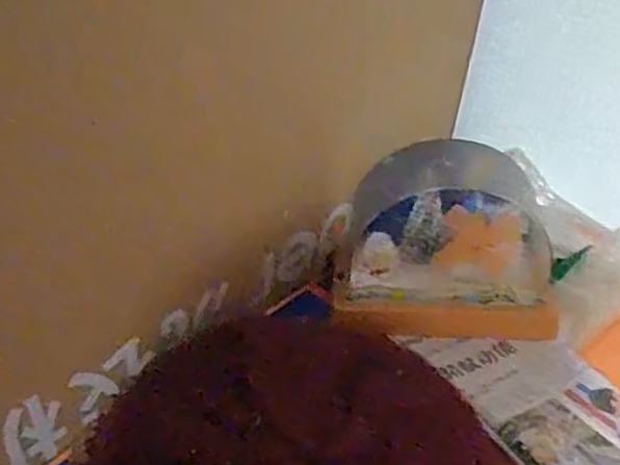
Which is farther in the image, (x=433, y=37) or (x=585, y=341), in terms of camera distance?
(x=433, y=37)

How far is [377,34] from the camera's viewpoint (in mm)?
515

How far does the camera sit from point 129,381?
439 mm

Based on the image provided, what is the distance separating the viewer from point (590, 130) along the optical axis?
669 mm

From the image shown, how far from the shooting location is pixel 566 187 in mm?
679

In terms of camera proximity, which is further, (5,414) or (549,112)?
(549,112)

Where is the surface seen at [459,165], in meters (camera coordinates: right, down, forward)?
(0.104, -0.046, 0.495)

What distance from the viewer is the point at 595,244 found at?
0.58 m

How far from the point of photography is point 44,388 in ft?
1.31

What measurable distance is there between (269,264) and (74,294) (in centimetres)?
15.1

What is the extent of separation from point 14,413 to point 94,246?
10.5 centimetres

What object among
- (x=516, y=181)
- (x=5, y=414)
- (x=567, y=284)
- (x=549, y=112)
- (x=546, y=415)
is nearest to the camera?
(x=5, y=414)

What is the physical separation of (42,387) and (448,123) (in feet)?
1.42

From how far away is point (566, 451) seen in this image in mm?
418

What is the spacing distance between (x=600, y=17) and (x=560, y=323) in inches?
11.62

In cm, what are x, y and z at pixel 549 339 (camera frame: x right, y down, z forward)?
(17.5, 7.9, 50.9)

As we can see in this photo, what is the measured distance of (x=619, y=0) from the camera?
2.078 feet

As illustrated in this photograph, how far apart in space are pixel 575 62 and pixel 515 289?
26.9 cm

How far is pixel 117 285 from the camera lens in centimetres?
41.8

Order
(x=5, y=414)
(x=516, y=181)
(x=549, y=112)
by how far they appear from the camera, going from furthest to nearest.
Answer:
1. (x=549, y=112)
2. (x=516, y=181)
3. (x=5, y=414)

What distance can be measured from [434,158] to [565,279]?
0.16 m

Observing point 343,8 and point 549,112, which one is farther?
point 549,112

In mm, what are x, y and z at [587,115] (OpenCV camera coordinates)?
(259, -108, 665)
